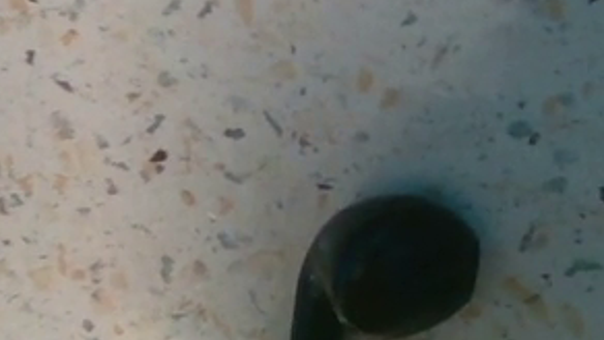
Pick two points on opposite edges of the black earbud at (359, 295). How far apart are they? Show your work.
Actual size: about 1.3 cm
Edge pixels: (315, 242), (395, 337)
Size in pixels = sqrt((395 - 315)^2 + (337 - 242)^2) = 124 px
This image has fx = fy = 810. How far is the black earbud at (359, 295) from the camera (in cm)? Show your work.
Distance = focal length * actual size / size in pixels = 810 * 1.3 / 124 = 8.5 cm
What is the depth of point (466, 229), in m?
0.085
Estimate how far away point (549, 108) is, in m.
0.081
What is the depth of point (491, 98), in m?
0.082
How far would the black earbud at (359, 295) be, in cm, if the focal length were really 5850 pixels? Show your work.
Distance = focal length * actual size / size in pixels = 5850 * 1.3 / 124 = 61.3 cm
